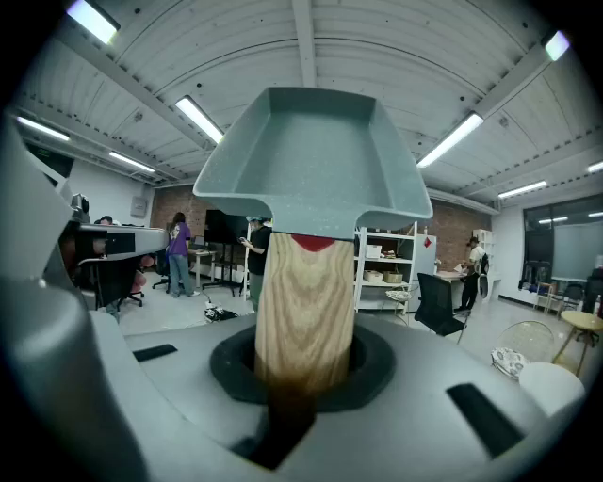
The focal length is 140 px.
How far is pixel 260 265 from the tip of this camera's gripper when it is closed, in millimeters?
1735

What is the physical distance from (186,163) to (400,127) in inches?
184.48

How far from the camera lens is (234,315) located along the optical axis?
5.469 feet

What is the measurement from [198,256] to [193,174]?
2.781m

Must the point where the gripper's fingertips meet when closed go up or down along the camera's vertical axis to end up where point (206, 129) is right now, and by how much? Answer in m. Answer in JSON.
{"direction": "up", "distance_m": 1.507}

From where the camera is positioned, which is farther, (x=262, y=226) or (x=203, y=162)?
(x=203, y=162)

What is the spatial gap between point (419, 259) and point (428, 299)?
1249mm

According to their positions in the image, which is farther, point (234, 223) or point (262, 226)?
point (234, 223)

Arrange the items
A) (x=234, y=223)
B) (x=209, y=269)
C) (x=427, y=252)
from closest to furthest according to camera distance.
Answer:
(x=427, y=252) < (x=234, y=223) < (x=209, y=269)

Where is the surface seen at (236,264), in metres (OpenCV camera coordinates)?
(-1.622, 0.620, 3.180)

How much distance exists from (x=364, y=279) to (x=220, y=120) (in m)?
3.599

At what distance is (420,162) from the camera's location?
1.598m

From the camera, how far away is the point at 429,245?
2.175 metres

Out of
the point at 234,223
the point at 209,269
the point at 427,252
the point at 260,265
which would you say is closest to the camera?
the point at 260,265

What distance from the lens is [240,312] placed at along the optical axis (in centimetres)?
209.1

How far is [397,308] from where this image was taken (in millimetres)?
2225

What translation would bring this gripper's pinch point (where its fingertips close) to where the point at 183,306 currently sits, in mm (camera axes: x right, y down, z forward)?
(-2047, 1102, 1730)

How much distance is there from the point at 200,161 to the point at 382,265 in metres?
4.928

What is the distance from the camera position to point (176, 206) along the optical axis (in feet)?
11.812

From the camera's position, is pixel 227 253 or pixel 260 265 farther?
pixel 227 253

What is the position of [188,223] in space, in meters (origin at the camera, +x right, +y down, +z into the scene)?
(-3.427, -0.428, 3.522)

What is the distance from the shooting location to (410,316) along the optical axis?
6.862 feet

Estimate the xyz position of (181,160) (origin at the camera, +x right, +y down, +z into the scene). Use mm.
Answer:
(-3138, -1972, 2677)

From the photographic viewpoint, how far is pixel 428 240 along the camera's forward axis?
7.145ft

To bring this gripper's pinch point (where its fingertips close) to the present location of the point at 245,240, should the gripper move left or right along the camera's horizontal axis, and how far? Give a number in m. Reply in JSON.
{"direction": "left", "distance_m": 0.753}

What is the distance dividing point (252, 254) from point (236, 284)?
188.6 cm

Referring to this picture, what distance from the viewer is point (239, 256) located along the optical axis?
3.188 metres
